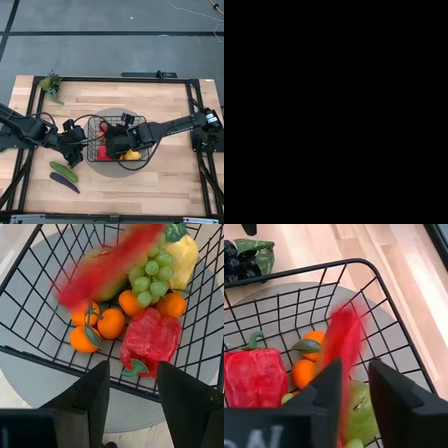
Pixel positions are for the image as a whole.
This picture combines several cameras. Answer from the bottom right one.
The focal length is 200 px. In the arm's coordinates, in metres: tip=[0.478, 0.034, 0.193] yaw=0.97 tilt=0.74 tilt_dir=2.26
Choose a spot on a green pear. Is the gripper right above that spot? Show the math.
Green pear: pixel (355, 411)
Where the gripper would land: (308, 393)
Offset right in the picture ≈ 0.042 m
Offset up in the picture ≈ -0.024 m
Picture right, in the arm's axes = (cos(yaw), sin(yaw)) = (cos(0.97), sin(0.97)) = (0.565, 0.825)
Picture up, in the arm's axes = (-sin(yaw), cos(yaw)) = (-0.825, 0.565)
Move = offset right × picture right + offset up × picture up = 0.042 × (0.565, 0.825) + (-0.024) × (-0.825, 0.565) = (0.044, 0.021) m
Target = tip + move = (0.478, 0.034) + (0.044, 0.021) = (0.522, 0.055) m
Length of the move = √(0.044² + 0.021²) = 0.049 m
Lined up (within 0.02 m)? 0.049 ≥ 0.02, so no
